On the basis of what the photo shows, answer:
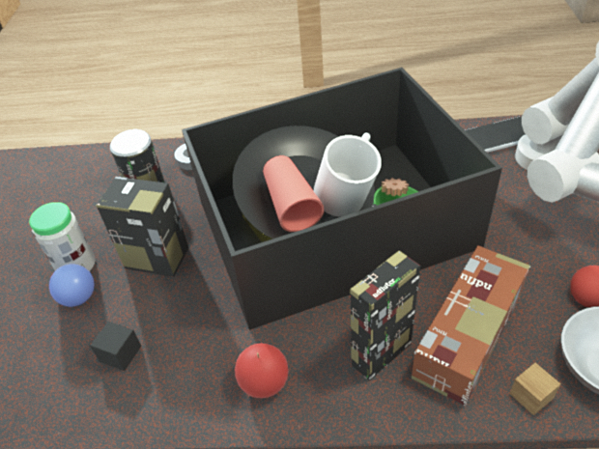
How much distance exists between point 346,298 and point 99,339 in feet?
1.212

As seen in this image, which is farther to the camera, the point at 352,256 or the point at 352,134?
the point at 352,134

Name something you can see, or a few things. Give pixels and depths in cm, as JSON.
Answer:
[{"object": "phone", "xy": [499, 134], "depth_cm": 113.1}, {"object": "jar", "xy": [61, 237], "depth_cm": 89.2}, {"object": "ball", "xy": [71, 285], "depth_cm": 88.2}]

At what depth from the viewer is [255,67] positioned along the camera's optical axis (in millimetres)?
2867

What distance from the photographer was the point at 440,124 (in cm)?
94.6

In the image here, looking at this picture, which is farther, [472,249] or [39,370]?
[472,249]

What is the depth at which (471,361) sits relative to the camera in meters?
0.731

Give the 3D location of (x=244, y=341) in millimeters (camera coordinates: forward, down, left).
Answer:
(857, 173, 81)

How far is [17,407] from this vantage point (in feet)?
2.648

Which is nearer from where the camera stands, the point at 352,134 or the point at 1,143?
the point at 352,134

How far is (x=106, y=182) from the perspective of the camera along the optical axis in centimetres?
113.3

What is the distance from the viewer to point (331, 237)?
794 mm

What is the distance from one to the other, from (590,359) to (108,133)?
88.52 inches

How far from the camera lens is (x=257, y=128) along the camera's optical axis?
0.995 meters

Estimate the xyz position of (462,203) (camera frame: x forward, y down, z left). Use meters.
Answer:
(0.848, -0.031, -0.236)

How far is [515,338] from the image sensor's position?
830mm

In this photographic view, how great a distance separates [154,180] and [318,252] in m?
0.417

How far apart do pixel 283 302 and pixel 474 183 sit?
0.322m
